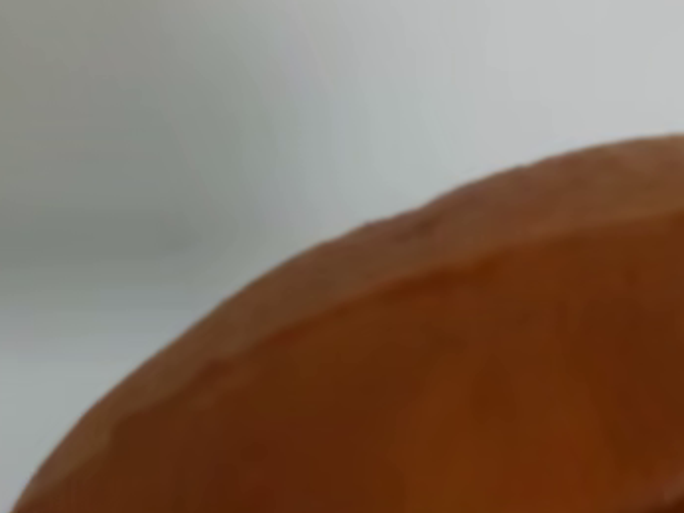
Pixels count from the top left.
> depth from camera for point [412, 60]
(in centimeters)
around 23.1 centimeters
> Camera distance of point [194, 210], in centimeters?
around 23.6 centimeters
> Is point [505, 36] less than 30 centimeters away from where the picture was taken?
yes
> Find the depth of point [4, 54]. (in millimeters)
around 236 millimeters
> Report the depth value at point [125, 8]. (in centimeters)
around 23.4 centimeters
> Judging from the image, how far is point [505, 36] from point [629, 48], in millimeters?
around 23 millimeters
